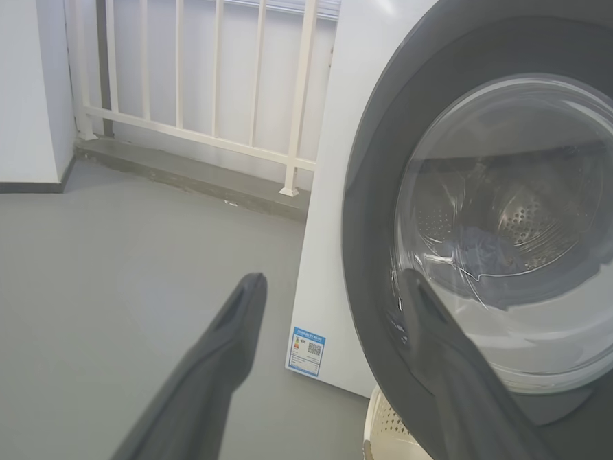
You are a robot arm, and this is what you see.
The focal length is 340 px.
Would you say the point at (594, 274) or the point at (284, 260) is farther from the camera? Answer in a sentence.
The point at (284, 260) is the more distant one.
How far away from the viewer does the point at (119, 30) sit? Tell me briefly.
Around 137.8 cm.
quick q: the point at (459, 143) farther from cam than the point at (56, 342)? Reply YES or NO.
NO
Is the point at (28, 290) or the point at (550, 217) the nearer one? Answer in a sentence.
It's the point at (550, 217).
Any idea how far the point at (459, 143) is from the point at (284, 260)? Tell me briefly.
About 76.4 cm, straight-line.
